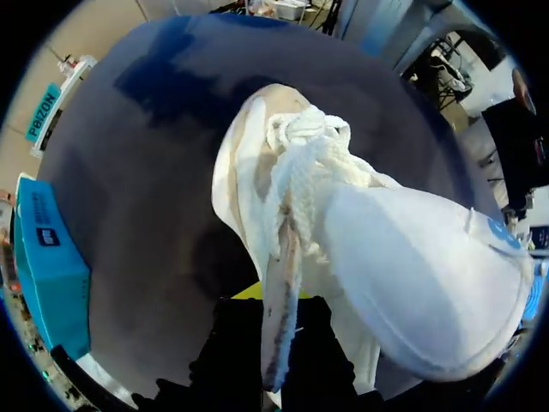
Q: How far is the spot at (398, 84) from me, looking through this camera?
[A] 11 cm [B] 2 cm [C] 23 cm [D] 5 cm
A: [C] 23 cm
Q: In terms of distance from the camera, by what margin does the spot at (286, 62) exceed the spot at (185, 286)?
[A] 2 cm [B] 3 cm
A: [B] 3 cm
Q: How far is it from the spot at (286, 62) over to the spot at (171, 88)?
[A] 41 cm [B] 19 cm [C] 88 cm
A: [B] 19 cm
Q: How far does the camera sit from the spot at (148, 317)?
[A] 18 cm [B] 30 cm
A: [A] 18 cm
